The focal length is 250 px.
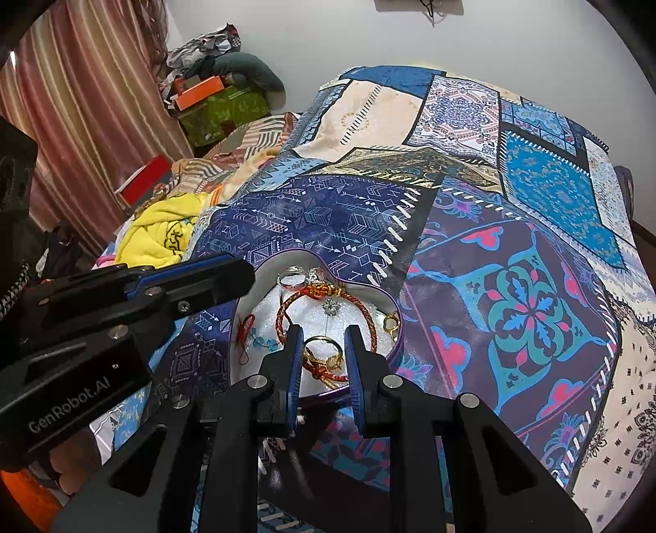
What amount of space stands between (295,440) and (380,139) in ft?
1.424

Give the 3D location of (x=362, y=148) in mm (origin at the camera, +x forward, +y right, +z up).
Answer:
(377, 69, 202)

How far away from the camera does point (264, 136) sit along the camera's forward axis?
2.731 ft

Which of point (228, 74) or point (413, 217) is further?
point (228, 74)

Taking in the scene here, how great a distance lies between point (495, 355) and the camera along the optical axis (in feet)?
0.380

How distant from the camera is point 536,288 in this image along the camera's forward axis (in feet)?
0.411

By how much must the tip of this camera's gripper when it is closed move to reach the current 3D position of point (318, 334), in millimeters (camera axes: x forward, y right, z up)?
(10, -2, 1)

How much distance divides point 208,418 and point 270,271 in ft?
0.356

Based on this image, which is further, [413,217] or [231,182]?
[231,182]

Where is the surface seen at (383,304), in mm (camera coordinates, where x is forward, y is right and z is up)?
(135, 35, -18)

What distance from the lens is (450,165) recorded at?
25.8cm

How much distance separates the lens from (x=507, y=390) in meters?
0.106

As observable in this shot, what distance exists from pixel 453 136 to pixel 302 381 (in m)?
0.443

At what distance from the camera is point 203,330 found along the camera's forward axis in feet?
0.579

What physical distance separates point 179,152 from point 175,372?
5.705 ft

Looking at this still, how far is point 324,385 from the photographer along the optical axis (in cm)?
11.9

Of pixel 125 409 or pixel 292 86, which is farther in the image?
pixel 292 86

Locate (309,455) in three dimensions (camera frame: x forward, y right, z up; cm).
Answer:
(11.4, -0.6, -10.2)

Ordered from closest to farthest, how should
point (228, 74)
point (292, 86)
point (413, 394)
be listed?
point (413, 394), point (228, 74), point (292, 86)

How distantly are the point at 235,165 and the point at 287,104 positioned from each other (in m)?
0.937

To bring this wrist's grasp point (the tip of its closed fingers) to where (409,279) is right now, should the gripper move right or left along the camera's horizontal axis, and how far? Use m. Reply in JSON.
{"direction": "right", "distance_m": 0.057}

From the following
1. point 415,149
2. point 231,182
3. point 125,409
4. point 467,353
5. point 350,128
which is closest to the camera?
point 467,353

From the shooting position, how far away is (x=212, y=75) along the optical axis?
3.280 feet

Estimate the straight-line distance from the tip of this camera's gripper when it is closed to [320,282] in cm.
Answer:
3.6

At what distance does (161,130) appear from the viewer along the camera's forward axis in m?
1.240

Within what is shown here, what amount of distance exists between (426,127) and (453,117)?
0.247 feet

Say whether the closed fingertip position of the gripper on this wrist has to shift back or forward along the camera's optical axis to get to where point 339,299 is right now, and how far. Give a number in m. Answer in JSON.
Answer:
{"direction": "forward", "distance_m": 0.020}
